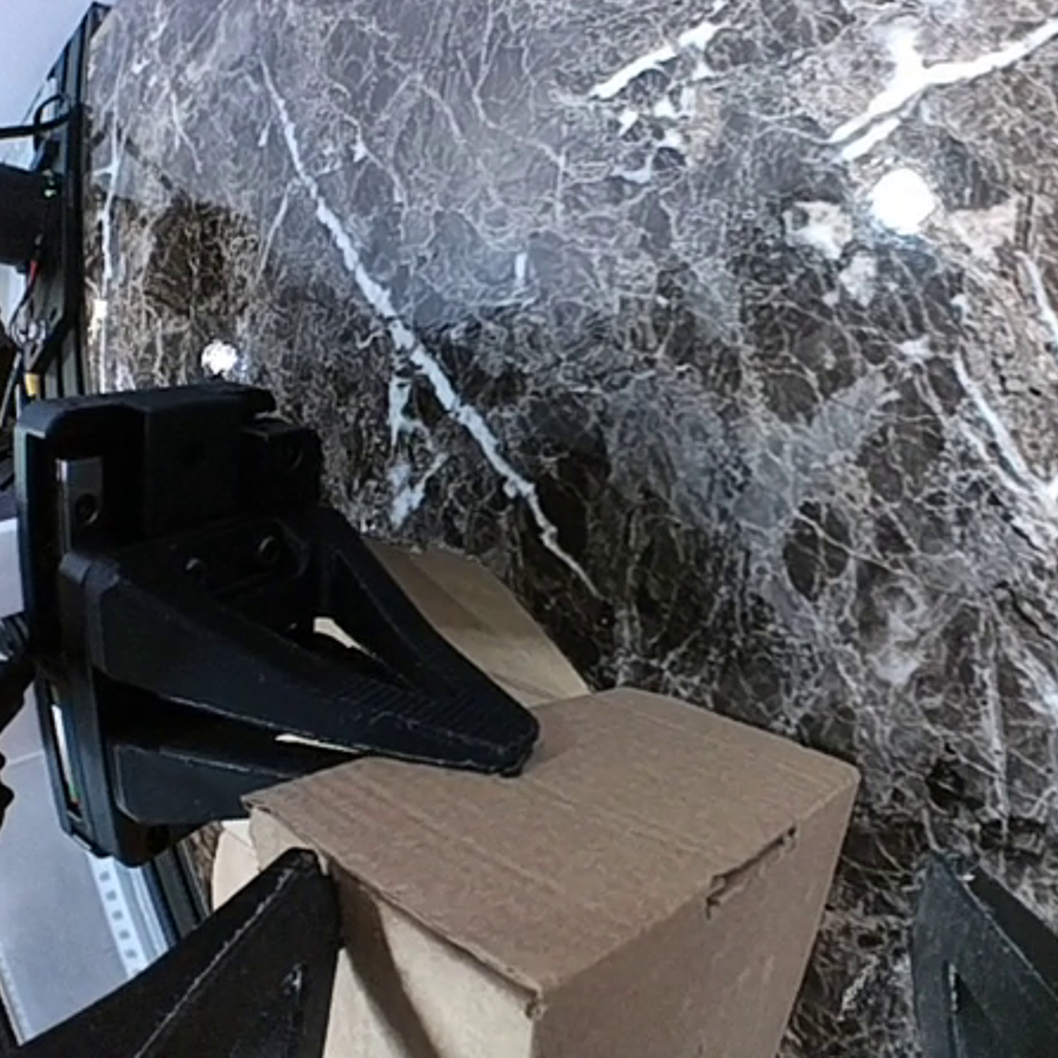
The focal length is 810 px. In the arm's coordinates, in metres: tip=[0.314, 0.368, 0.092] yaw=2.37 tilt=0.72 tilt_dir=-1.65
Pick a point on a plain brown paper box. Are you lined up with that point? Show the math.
Plain brown paper box: pixel (613, 902)
Where the gripper would land if lowered vertically: (628, 903)
Offset right in the picture ≈ -0.001 m
Offset up in the picture ≈ 0.000 m
Picture right, in the arm's axes = (cos(yaw), sin(yaw)) = (cos(2.37), sin(2.37)) = (-0.717, 0.697)
Picture up, in the arm's axes = (-sin(yaw), cos(yaw)) = (-0.697, -0.717)
Move = offset right * picture right + offset up * picture up = -0.001 * (-0.717, 0.697) + 0.000 * (-0.697, -0.717) = (0.001, -0.001) m
New position = tip + move = (0.314, 0.368) + (0.001, -0.001) = (0.315, 0.367) m
Length of the move = sqrt(0.001^2 + (-0.001)^2) = 0.001 m
Lined up (within 0.02 m)? 0.001 < 0.02, so yes
